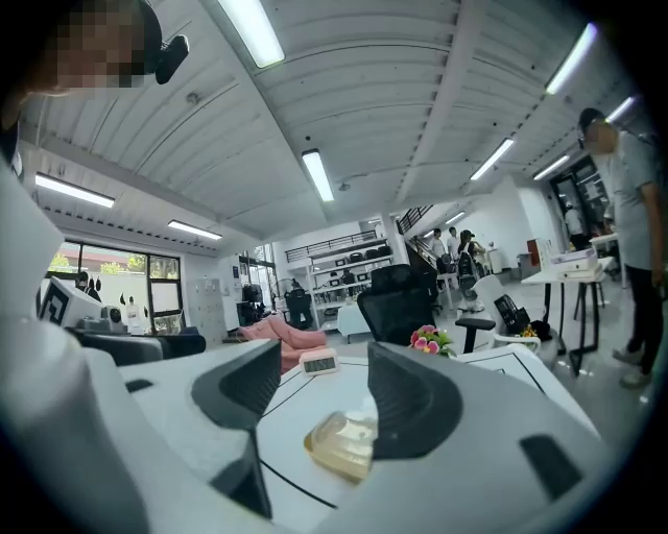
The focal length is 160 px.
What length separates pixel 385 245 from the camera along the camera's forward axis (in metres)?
3.355

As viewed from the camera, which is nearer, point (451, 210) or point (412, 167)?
point (412, 167)

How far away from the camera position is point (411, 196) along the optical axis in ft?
11.699

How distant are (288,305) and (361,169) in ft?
9.446

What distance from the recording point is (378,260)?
3299 mm

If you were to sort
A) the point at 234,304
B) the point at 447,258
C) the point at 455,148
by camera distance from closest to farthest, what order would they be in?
1. the point at 455,148
2. the point at 447,258
3. the point at 234,304

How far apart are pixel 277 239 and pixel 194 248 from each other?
2332mm

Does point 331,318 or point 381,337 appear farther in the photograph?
point 331,318

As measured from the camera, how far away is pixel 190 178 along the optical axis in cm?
165.0

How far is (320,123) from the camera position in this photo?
1.468m

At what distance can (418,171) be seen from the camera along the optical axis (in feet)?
7.980

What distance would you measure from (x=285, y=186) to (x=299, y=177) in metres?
0.295

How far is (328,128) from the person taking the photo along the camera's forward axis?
1561 mm

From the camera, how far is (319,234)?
4.502 metres

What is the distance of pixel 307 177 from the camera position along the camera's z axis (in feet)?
7.102

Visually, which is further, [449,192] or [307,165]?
[449,192]

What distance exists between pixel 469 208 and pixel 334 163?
4.198m

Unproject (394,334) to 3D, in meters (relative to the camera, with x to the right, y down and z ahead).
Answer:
(0.401, 0.419, 0.874)

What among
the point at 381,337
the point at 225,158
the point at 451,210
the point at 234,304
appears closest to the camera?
the point at 381,337

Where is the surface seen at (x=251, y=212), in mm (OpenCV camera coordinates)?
(-1585, -1100, 2971)

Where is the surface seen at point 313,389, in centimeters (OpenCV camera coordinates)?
(-4.4, 38.1, 40.9)

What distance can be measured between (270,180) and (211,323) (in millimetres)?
4048

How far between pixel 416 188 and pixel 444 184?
73.2 centimetres
